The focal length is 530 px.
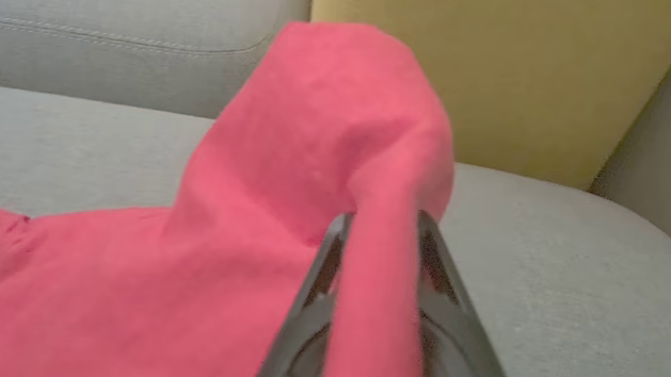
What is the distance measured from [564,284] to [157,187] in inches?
9.19

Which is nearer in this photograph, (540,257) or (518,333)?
(518,333)

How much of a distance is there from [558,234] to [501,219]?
39 millimetres

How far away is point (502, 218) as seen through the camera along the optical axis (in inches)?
13.09

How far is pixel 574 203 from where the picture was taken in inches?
14.74

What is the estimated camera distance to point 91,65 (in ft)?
1.571

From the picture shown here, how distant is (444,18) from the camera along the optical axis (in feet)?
1.287

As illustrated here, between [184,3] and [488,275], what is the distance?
0.389 m

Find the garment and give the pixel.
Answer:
(118,334)

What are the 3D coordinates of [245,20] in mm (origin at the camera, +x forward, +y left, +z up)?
(528, 88, 166)

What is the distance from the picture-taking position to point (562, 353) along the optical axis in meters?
0.255

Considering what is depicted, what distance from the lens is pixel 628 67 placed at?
415mm

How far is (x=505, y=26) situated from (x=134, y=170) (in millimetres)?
281

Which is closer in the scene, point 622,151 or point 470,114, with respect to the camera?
point 470,114

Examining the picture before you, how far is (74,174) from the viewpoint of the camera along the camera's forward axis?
0.287 m

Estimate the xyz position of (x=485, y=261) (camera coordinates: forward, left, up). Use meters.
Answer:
(0.294, -0.086, -0.042)

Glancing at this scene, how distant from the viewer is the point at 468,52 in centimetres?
40.8
